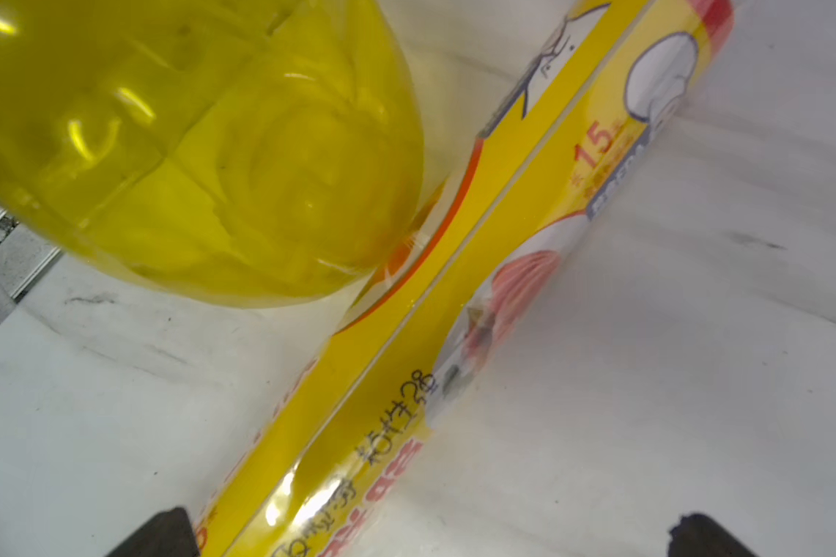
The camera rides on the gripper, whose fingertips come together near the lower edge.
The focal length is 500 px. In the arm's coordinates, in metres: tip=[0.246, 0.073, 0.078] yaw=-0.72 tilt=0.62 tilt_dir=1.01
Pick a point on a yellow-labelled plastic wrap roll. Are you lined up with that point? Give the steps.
Yellow-labelled plastic wrap roll: at (641, 35)
Spot straight below the gripper: (461, 461)
Gap right in the image: about 0.051 m
Gap up in the image: about 0.109 m
Image right, in the arm's axes = (cos(yaw), sin(yaw)) = (cos(-0.72), sin(-0.72)) = (0.752, -0.659)
Image up, in the arm's axes = (-sin(yaw), cos(yaw)) = (0.659, 0.752)
Move = gap right * image right + gap up * image up = 0.051 * (0.752, -0.659) + 0.109 * (0.659, 0.752) = (0.110, 0.048) m
New position = tip + move = (0.246, 0.073) + (0.110, 0.048) = (0.356, 0.121) m
Length of the move = sqrt(0.110^2 + 0.048^2) = 0.120 m
Lined up (within 0.02 m)? 0.120 >= 0.02, so no
